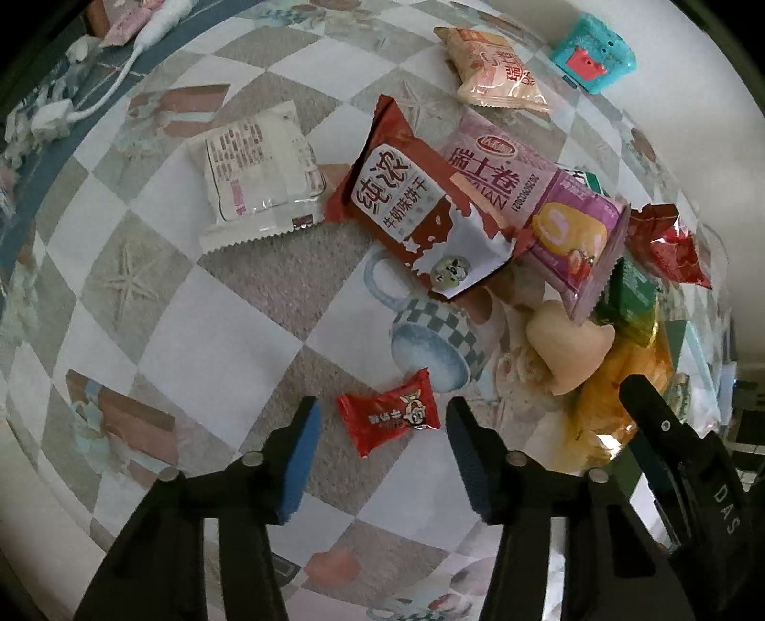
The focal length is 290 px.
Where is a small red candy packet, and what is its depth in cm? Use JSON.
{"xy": [378, 419], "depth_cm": 12.0}
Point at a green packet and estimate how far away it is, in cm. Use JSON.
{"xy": [628, 300], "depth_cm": 13.7}
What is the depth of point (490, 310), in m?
0.144
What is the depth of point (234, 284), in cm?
12.2
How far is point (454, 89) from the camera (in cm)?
15.1
